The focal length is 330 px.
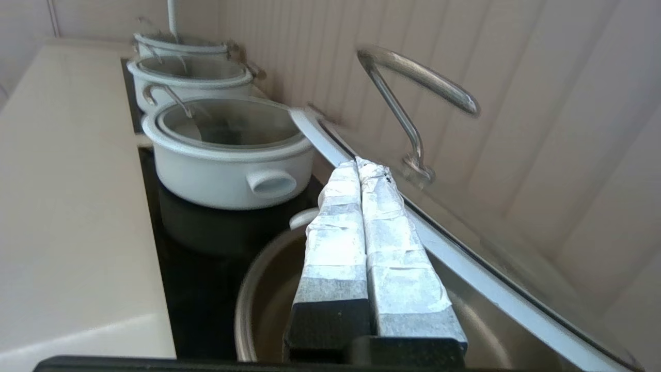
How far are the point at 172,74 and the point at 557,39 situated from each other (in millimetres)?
1025

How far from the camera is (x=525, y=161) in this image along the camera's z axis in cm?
44.3

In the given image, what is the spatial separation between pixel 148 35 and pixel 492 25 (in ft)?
3.97

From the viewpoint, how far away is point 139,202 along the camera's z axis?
0.60 metres

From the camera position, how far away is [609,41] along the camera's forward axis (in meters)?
0.35

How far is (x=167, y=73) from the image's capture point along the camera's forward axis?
1.01 metres

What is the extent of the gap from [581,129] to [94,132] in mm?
968

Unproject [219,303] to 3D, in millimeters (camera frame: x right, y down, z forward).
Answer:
(-149, 152, 437)

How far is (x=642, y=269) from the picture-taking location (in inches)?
13.86

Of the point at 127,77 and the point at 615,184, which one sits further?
the point at 127,77

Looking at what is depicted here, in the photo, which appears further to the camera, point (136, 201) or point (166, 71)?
point (166, 71)

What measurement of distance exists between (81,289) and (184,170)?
9.18 inches

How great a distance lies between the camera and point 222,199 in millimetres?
596

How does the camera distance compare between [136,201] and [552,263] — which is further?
[136,201]

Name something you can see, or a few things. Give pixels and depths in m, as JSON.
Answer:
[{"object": "pot", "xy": [253, 310], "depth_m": 0.323}]

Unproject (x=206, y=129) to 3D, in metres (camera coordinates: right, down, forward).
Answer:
(-0.267, -0.122, 0.704)

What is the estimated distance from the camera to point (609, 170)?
14.38 inches

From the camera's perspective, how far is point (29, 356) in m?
0.34
